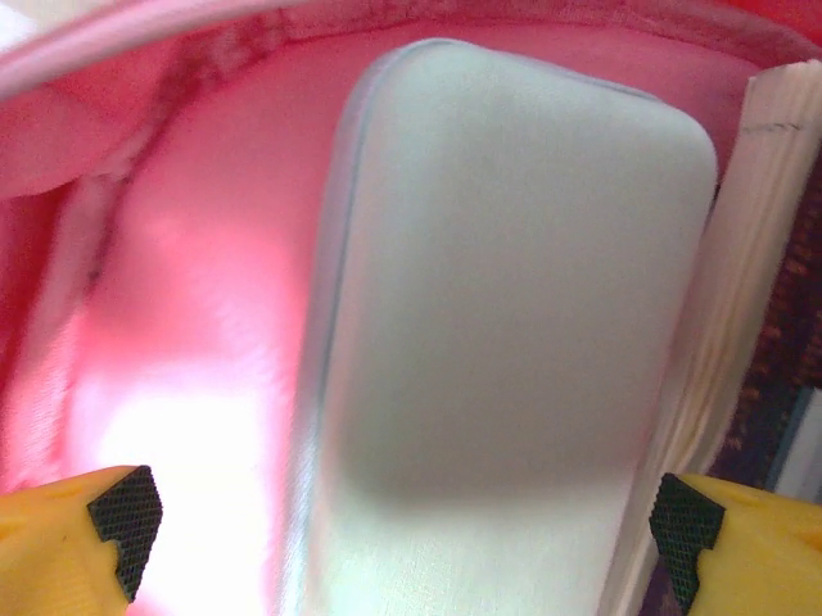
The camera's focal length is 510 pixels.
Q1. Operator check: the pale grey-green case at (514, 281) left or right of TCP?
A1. Right!

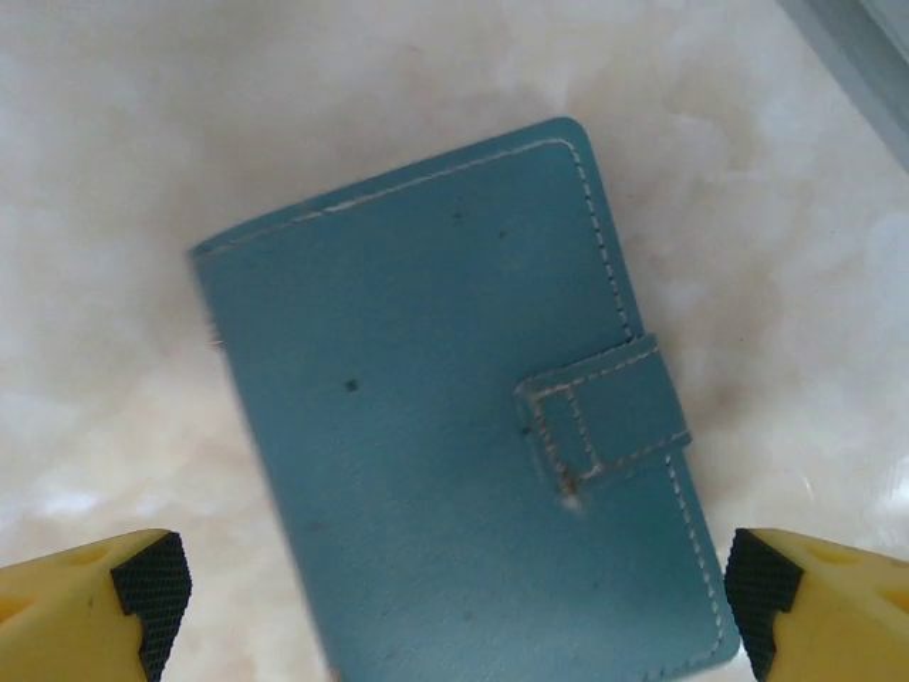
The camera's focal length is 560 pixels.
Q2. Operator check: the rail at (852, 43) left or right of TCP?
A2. Right!

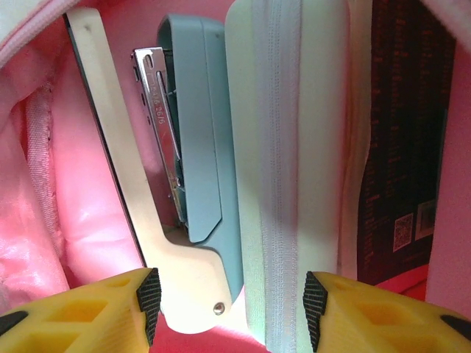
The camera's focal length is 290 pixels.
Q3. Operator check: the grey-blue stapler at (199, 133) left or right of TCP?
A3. Left!

